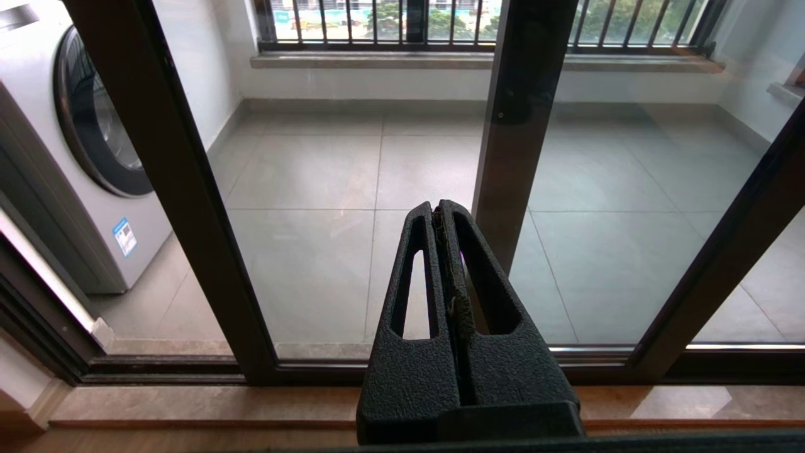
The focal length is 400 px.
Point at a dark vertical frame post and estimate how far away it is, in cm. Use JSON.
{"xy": [535, 21], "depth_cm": 43.3}
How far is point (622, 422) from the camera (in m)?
0.862
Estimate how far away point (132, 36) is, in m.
0.458
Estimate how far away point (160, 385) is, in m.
0.946
